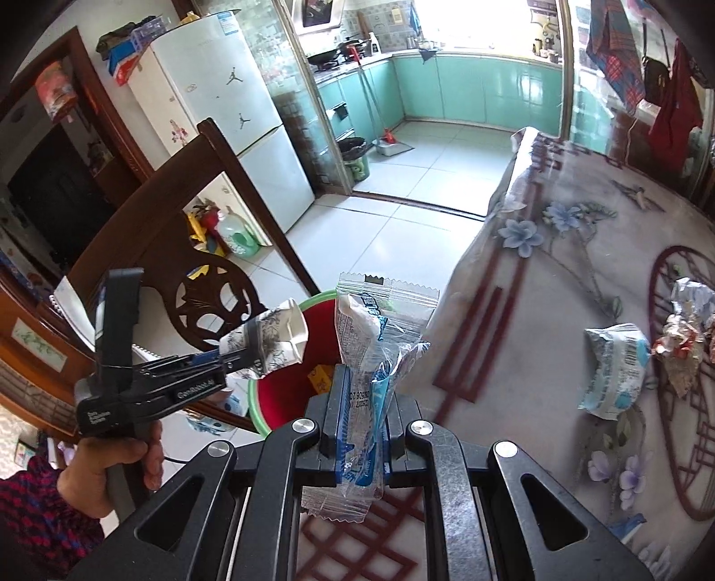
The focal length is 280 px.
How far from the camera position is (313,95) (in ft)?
3.928

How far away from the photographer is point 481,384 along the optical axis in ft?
0.706

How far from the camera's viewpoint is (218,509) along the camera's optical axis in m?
0.045

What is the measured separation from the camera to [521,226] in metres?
0.299

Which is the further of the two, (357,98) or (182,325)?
(357,98)

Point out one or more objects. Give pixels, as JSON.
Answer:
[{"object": "clear wrapper", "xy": [372, 348]}]

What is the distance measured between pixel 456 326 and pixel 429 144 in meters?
2.176

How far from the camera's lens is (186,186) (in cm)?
34.9

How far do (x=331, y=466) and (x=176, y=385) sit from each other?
5.37 inches

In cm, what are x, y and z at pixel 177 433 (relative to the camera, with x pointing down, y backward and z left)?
(66.6, -105.8, 91.5)

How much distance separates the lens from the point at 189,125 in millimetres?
941

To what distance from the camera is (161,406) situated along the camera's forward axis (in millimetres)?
133

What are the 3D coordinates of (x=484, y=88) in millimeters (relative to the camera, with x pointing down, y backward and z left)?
(-1806, -1626, -1065)

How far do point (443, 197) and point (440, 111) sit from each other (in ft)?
4.357

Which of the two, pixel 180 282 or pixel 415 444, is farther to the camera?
pixel 180 282

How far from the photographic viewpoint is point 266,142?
1284 mm

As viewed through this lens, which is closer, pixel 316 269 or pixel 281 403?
pixel 281 403

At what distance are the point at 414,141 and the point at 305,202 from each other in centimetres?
111.5
